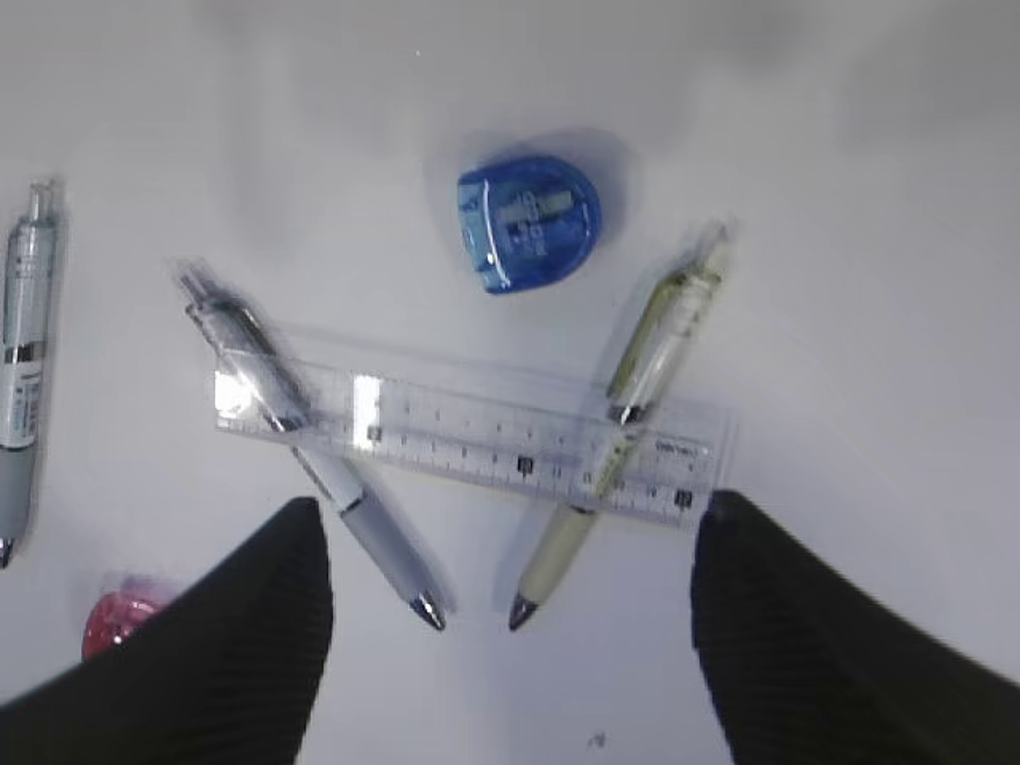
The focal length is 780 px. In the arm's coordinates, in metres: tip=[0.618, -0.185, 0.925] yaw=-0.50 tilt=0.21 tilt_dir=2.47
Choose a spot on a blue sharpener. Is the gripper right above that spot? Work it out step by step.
Blue sharpener: pixel (529, 211)
Going straight down, the gripper lands at: (584, 274)
Offset right in the picture: about -0.015 m
Offset up in the picture: about 0.023 m
Picture right, in the arm's axes = (cos(yaw), sin(yaw)) = (cos(-0.50), sin(-0.50)) = (0.878, -0.479)
Picture up, in the arm's axes = (-sin(yaw), cos(yaw)) = (0.479, 0.878)
Move = offset right * picture right + offset up * picture up = -0.015 * (0.878, -0.479) + 0.023 * (0.479, 0.878) = (-0.002, 0.027) m
Target = tip + move = (0.618, -0.185) + (-0.002, 0.027) = (0.616, -0.158) m
Distance to move = sqrt((-0.002)^2 + 0.027^2) = 0.027 m
Lined up (within 0.02 m)? 0.027 >= 0.02, so no
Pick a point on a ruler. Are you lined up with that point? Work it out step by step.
Ruler: pixel (515, 447)
Going straight down, the gripper lands at: (584, 274)
Offset right in the picture: about -0.019 m
Offset up in the picture: about -0.055 m
Picture right, in the arm's axes = (cos(yaw), sin(yaw)) = (cos(-0.50), sin(-0.50)) = (0.878, -0.479)
Picture up, in the arm's axes = (-sin(yaw), cos(yaw)) = (0.479, 0.878)
Move = offset right * picture right + offset up * picture up = -0.019 * (0.878, -0.479) + (-0.055) * (0.479, 0.878) = (-0.043, -0.039) m
Target = tip + move = (0.618, -0.185) + (-0.043, -0.039) = (0.575, -0.224) m
Distance to move = sqrt((-0.043)^2 + (-0.039)^2) = 0.058 m
Lined up (within 0.02 m)? 0.058 >= 0.02, so no
